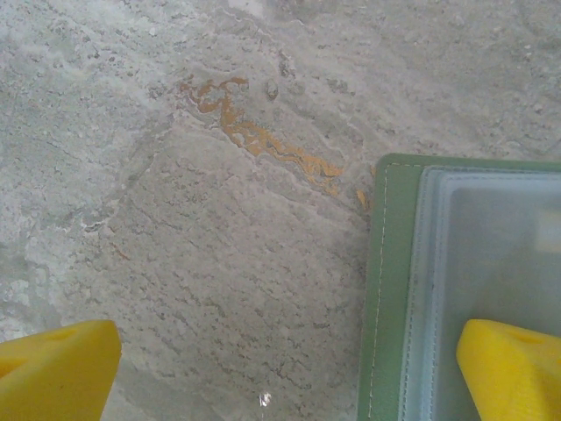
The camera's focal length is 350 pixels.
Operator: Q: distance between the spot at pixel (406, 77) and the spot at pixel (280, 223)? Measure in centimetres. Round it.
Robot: 6 cm
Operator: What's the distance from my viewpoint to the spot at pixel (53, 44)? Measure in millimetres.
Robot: 152 mm
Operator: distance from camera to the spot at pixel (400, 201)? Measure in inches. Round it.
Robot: 4 in
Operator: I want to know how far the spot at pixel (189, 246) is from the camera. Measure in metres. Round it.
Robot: 0.13 m
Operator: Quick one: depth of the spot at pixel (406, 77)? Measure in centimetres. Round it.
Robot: 11 cm
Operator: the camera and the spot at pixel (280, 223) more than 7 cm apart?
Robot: yes
